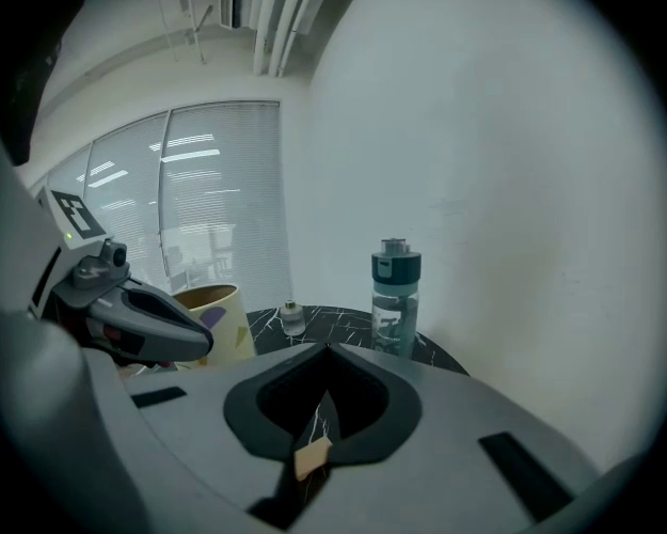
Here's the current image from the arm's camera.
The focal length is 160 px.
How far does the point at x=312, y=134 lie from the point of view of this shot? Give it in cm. Somewhere near 104.4 cm.
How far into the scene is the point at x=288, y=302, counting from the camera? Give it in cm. About 44.4 cm.
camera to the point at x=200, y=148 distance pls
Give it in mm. The camera is 947 mm from the point at x=200, y=148.
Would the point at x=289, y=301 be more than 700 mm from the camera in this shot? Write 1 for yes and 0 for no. 0
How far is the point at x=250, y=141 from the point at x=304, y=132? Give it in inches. roughly 19.2 in
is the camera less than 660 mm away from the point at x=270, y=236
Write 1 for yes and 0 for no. 0
